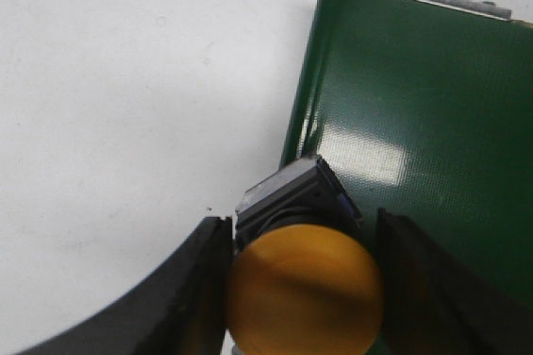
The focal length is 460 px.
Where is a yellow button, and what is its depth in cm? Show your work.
Location: (305, 298)
Edge pixels: (226, 301), (382, 301)
Span in pixels = 382 - 226 = 156 px
Real span ≈ 3.6 cm
Depth = focal length * real span / span in pixels = 460 * 3.6 / 156 = 10.6 cm
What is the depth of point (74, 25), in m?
0.26
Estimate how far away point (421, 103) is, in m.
0.20
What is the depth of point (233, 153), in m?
0.26
